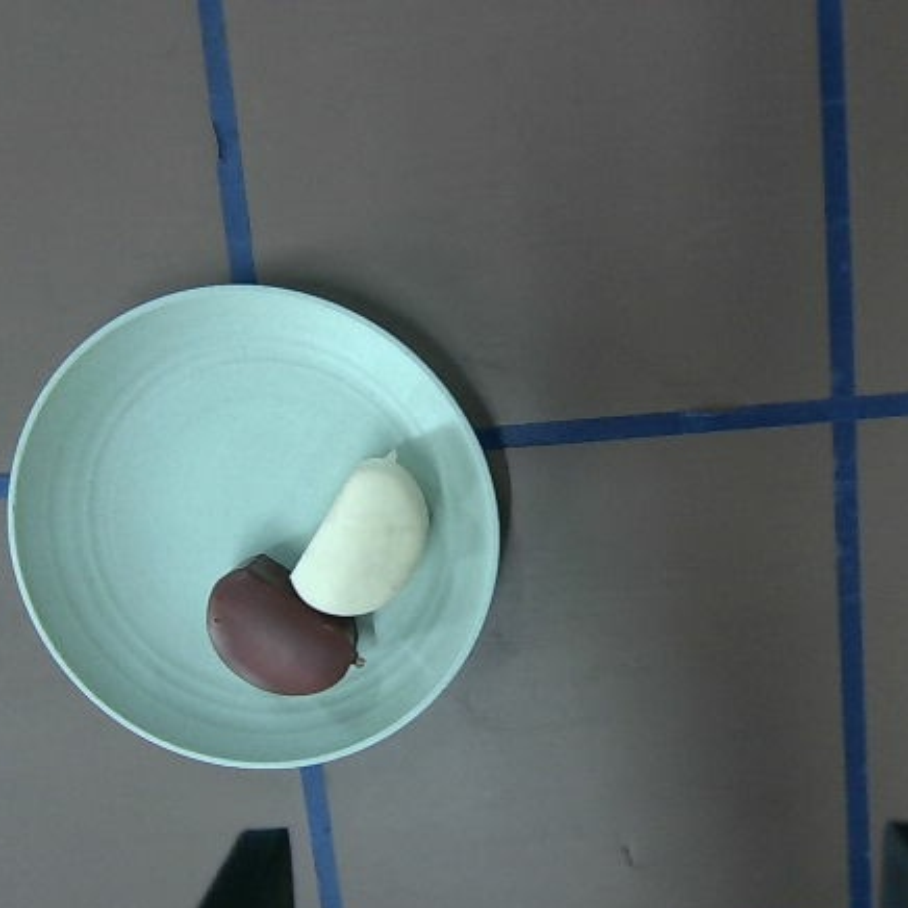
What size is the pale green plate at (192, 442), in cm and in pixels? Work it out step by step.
Actual size ≈ 20.0 cm
Edges: (76, 350), (427, 702)
Size in pixels = √((427 - 76)² + (702 - 350)²) = 497 px
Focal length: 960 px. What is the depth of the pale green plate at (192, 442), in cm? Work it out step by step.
Distance = focal length · actual size / size in pixels = 960 · 20.0 / 497 = 38.6 cm
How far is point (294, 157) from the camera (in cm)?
39.0
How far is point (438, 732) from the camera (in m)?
0.431
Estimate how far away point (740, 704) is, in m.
0.425
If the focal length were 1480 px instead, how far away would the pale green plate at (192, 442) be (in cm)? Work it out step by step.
Distance = focal length · actual size / size in pixels = 1480 · 20.0 / 497 = 59.6 cm
